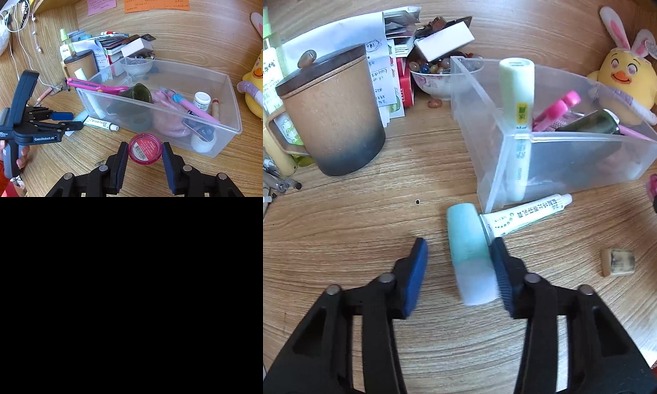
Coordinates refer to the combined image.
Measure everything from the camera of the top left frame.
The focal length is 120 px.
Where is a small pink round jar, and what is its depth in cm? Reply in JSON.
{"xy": [145, 151], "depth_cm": 11.8}
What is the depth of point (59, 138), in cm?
15.0
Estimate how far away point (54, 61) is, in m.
0.349
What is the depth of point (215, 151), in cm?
14.4
